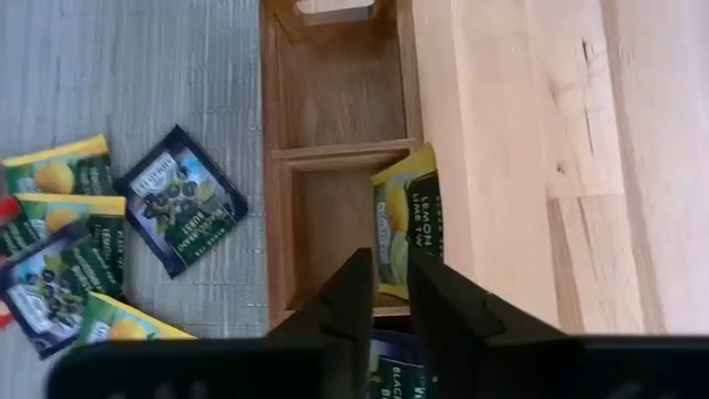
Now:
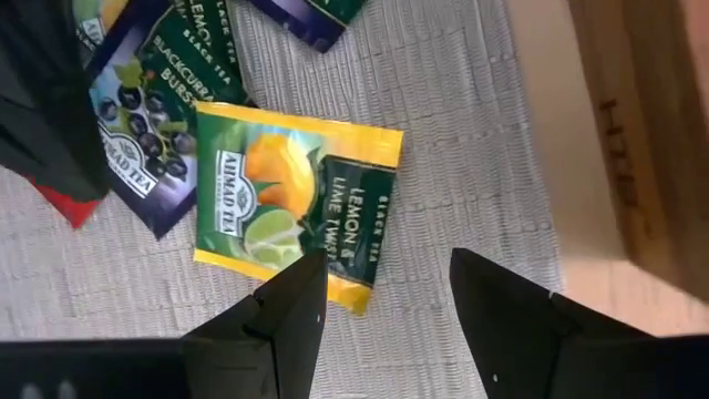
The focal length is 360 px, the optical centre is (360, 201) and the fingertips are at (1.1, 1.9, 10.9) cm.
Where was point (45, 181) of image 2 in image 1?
out of view
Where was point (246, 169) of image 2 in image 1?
[109, 335]
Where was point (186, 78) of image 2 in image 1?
[87, 273]
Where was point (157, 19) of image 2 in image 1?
[79, 238]
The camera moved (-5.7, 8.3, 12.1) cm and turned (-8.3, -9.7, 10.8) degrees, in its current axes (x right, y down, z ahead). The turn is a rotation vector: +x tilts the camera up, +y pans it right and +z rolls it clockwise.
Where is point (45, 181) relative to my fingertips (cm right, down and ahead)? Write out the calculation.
In image 1: out of view, so can't triangulate
Depth by eye ≈ 11.0 cm
Right of the camera ≈ -9.8 cm
Down from the camera ≈ -0.6 cm
From the fingertips = (right, down, depth) - fingertips = (-9.8, -0.6, 11.0) - (1.1, 1.9, 10.9) = (-10.9, -2.5, 0.1) cm
Would closing now pinch that exact spot? no
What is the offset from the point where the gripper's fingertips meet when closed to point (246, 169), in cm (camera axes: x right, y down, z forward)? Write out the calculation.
In image 1: (109, 335)
Lens distortion: small
With the camera's turn undone = (109, 335) rotated by (8.3, 9.7, -10.8) degrees = (220, 303)
Shift in y = 303 - 169 = 134 px
Pixels from centre = 303 - 201 = 102 px
Depth = (focal length × move down - pixels from centre × move ahead) / shift = (360 × 8.3 - 102 × 12.1) / 134 = (2988 - 1234.2) / 134 = 1753.8 / 134 = 13.1 cm
Right of the camera = (x - centre x) × depth / focal length = (246 - 360) × 13.1 / 360 = -4.1 cm
Down from the camera = (y - centre y) × depth / focal length = (169 - 201) × 13.1 / 360 = -1.2 cm
From the fingertips = (right, down, depth) - fingertips = (-4.1, -1.2, 13.1) - (1.1, 1.9, 10.9) = (-5.2, -3.1, 2.2) cm
Would closing now pinch that exact spot? no
